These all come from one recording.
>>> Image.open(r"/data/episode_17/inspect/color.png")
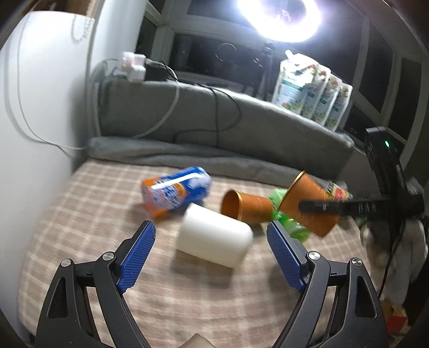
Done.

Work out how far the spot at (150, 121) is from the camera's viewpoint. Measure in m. 0.378 meters
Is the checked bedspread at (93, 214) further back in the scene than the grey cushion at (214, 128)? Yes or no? no
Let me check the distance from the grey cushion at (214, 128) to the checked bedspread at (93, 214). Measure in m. 0.329 meters
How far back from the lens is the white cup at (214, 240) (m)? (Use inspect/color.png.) 0.199 meters
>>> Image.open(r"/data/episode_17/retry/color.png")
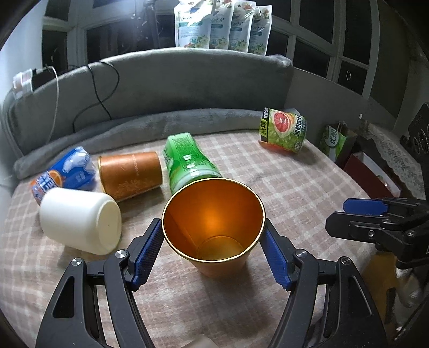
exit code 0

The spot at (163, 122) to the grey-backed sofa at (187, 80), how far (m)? 0.111 meters
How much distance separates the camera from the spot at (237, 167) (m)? 0.292 meters
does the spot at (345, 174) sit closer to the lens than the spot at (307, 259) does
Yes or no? no
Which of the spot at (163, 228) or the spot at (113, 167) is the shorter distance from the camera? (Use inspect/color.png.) the spot at (163, 228)
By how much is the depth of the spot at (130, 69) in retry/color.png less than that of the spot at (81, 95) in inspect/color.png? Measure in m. 0.039 meters
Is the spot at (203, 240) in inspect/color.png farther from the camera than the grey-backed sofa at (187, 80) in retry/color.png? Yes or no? no
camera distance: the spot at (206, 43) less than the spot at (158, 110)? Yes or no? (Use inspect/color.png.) no
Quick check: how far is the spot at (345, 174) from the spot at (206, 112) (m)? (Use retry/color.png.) 0.352 meters
